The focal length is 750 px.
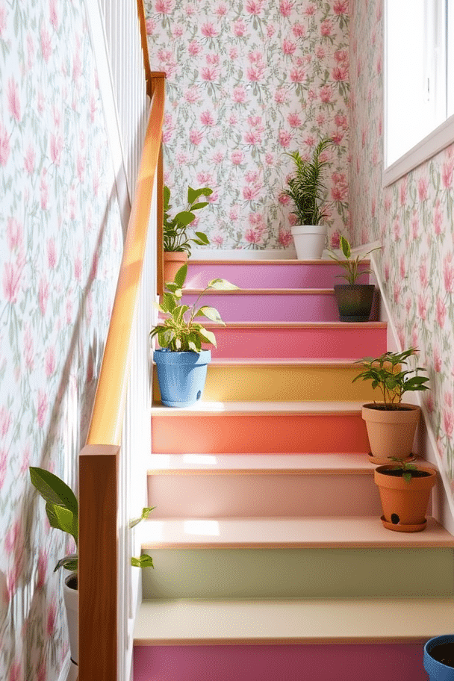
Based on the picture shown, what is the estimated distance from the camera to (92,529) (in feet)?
4.44

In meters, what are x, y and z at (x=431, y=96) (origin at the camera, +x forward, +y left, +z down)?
(2.98, -0.84, -1.00)

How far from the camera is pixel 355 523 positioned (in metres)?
2.19

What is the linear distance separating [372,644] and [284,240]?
2.93 metres

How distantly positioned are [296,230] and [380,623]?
8.66ft

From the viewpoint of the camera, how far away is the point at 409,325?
2690 mm

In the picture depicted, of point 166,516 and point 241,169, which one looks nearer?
point 166,516

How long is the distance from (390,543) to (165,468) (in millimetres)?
684

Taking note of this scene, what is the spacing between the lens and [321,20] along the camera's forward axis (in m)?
4.29

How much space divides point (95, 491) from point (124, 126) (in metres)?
1.78

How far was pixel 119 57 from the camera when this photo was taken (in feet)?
8.53

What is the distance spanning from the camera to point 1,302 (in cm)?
150

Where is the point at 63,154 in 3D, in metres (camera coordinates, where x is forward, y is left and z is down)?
(1.97, 0.43, -0.49)

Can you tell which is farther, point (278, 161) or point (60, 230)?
point (278, 161)

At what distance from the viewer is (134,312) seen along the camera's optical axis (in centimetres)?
176

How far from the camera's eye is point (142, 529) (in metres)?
2.12

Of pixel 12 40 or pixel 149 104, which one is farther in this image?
pixel 149 104

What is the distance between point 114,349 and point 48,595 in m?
0.71

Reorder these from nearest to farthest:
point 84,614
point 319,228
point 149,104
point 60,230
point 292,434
point 84,614, point 60,230, point 292,434, point 149,104, point 319,228

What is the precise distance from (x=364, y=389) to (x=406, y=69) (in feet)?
4.72

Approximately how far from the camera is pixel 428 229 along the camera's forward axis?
2419 millimetres

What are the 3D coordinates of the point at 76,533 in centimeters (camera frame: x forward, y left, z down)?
(166, 33, 42)

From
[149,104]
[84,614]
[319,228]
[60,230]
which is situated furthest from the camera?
[319,228]
